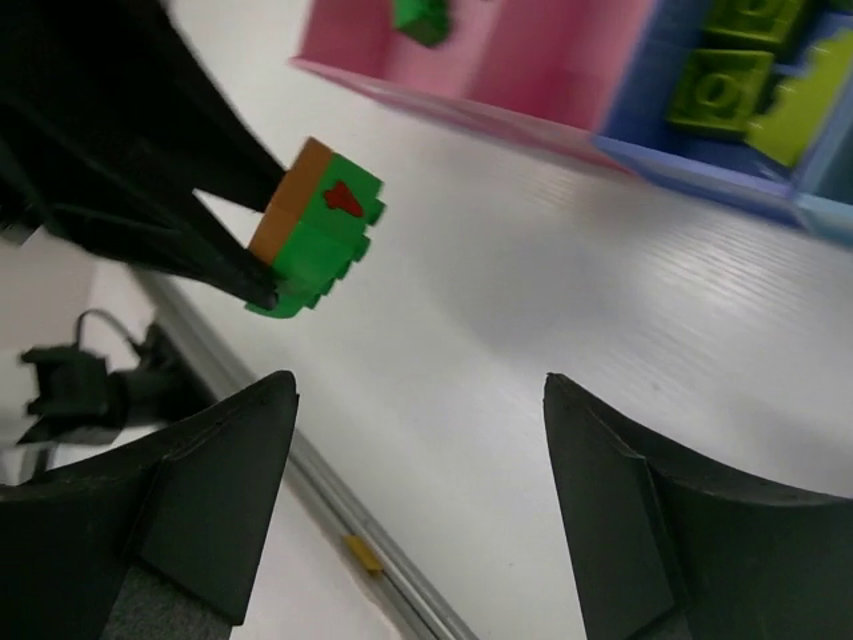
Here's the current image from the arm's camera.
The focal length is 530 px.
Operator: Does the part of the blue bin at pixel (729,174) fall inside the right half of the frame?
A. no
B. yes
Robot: B
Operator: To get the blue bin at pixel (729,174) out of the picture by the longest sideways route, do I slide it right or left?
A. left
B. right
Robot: A
